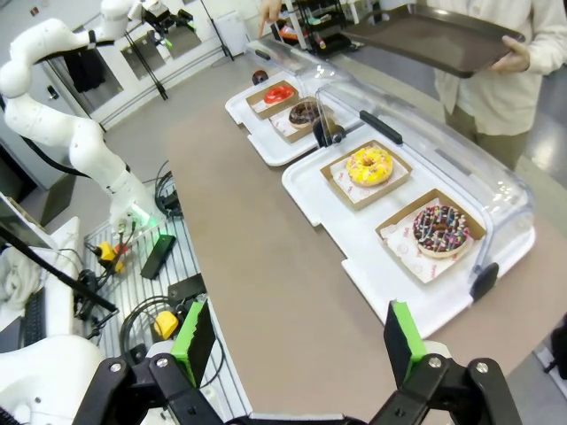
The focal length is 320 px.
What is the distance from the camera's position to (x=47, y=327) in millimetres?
827

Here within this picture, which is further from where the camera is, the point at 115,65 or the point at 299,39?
the point at 115,65

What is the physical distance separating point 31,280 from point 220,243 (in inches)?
36.05

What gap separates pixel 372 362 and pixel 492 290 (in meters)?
0.22

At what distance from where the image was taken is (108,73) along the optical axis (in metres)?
3.44

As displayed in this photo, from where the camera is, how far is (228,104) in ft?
3.33

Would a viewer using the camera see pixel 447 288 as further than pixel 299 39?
No

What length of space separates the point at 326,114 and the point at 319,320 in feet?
1.41

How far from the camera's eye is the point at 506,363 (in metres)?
0.35

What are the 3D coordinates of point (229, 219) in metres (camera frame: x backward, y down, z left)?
(-0.710, -0.002, 0.123)

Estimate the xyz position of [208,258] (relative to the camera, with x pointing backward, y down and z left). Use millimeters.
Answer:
(-660, 81, 158)

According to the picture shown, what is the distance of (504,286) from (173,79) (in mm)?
4434

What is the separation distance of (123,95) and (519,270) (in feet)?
14.83

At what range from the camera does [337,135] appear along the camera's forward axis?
682 mm

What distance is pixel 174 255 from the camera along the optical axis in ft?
3.00

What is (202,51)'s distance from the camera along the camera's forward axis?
12.516 feet

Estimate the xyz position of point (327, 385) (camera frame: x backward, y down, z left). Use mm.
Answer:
(-428, 244, -64)

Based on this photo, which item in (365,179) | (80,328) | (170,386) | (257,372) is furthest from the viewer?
(80,328)

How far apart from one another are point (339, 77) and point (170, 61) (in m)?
3.96

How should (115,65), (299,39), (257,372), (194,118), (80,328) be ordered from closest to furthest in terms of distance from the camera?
(257,372)
(80,328)
(194,118)
(299,39)
(115,65)

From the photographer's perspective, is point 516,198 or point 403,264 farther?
point 403,264

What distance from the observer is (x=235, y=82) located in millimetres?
3228

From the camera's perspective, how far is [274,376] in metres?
0.46
